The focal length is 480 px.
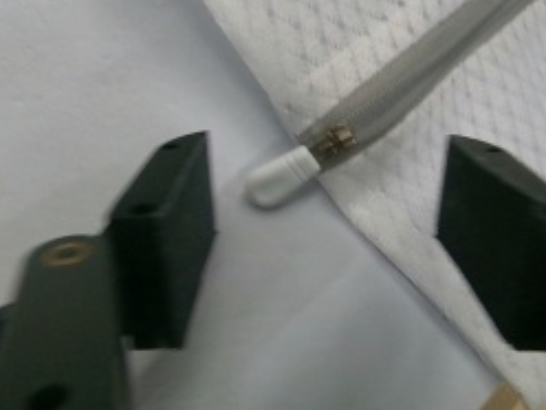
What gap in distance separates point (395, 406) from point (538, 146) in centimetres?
8.9

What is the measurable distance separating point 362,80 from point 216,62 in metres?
0.042

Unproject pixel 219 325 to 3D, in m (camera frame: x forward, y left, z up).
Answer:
(0.117, 0.013, -0.029)

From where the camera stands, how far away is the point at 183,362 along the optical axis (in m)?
0.113

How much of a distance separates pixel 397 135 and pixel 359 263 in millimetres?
39

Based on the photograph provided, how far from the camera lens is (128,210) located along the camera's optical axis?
0.075m

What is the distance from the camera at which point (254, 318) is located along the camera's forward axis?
0.118m

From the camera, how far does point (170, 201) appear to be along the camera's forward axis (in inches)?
3.04

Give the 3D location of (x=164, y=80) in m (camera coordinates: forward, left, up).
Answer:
(0.130, 0.030, 0.034)

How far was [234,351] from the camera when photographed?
0.380 feet

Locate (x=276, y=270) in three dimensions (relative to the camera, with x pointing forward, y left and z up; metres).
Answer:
(0.122, -0.001, -0.016)

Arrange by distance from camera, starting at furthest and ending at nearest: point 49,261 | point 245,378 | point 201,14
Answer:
point 201,14, point 245,378, point 49,261

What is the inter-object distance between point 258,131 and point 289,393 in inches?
2.64

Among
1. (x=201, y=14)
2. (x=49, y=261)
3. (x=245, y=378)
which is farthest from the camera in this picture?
(x=201, y=14)

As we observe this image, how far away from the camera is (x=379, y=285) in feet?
0.412

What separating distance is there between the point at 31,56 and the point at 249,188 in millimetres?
67

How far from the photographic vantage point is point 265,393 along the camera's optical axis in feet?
0.376

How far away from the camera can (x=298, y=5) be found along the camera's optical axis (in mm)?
141

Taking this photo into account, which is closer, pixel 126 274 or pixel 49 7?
pixel 126 274

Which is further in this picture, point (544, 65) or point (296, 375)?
point (544, 65)

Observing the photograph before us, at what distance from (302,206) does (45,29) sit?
8.4 centimetres

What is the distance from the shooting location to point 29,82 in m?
0.124

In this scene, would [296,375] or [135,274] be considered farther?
[296,375]
